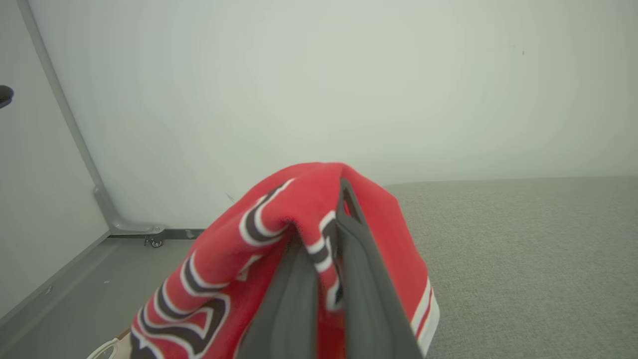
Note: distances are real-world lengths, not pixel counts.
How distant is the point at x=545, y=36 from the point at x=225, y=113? Close to 83.2 centimeters.
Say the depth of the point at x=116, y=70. Roughly 69.6 centimeters.
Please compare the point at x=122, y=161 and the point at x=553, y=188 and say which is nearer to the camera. The point at x=553, y=188 is the nearer one.
